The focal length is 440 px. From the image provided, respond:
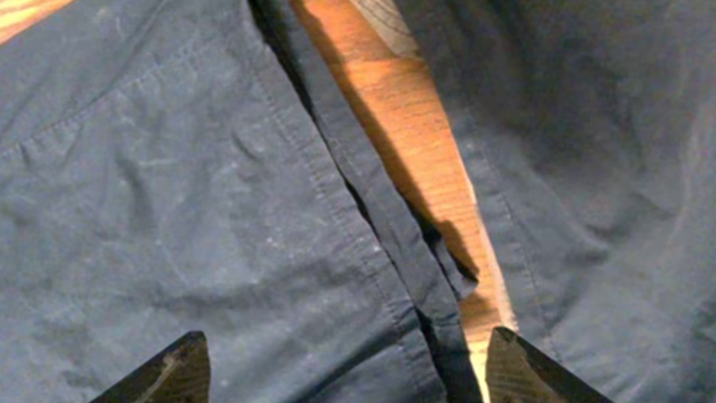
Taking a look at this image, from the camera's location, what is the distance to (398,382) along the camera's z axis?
21.8 cm

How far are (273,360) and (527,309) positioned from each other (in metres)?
0.129

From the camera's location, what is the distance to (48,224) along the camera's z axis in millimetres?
232

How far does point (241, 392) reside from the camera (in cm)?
23.1

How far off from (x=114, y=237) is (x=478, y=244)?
0.621ft

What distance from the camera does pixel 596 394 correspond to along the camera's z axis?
66 millimetres

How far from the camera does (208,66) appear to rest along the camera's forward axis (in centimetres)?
21.2

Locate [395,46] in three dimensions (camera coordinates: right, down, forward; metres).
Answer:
(0.017, -0.071, 0.201)

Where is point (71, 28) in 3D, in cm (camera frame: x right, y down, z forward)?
(-14.7, -8.9, 21.8)

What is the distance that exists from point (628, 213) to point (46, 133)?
11.24 inches

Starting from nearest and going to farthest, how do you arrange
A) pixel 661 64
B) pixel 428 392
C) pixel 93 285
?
pixel 661 64 → pixel 428 392 → pixel 93 285

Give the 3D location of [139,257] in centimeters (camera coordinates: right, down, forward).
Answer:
(-11.7, 3.0, 22.8)

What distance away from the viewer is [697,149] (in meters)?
0.174

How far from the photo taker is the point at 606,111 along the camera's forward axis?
0.592 ft

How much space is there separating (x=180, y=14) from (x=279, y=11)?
1.99 inches

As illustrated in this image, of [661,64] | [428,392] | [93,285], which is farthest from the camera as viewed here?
[93,285]

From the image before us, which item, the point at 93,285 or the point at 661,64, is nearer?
the point at 661,64

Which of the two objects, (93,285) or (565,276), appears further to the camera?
(93,285)

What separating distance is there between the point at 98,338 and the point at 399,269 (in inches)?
6.82

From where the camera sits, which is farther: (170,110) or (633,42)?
(170,110)

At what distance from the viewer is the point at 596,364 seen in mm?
187

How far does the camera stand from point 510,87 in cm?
18.3

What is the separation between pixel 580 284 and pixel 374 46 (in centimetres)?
13.9
